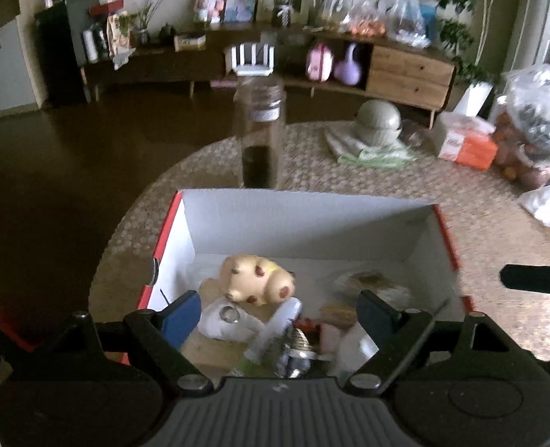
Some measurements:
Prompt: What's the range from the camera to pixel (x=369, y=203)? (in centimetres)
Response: 29.6 cm

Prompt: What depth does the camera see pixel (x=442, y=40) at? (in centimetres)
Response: 136.5 cm

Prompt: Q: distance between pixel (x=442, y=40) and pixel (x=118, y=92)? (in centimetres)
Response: 239.9 cm

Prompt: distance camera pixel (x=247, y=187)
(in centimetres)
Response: 43.4 cm

